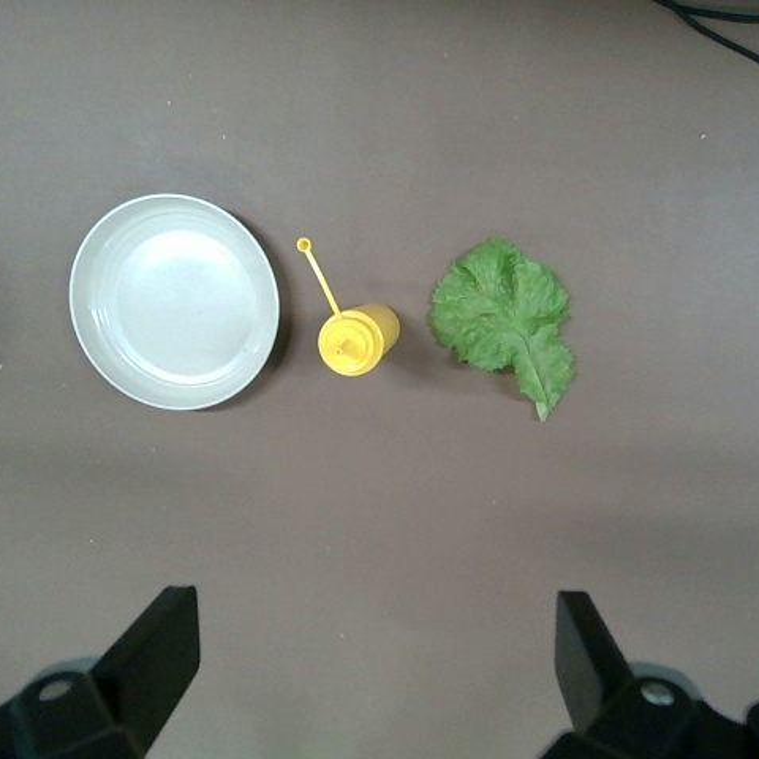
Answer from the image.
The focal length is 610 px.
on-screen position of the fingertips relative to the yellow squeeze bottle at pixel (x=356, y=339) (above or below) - Below
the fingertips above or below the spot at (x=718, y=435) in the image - Below
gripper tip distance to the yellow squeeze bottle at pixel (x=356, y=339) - 285 millimetres
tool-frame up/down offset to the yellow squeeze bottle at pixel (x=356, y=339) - Up by 58 millimetres
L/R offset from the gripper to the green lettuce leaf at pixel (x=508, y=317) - Right by 92 millimetres
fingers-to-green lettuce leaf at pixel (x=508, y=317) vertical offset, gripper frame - Up by 73 millimetres
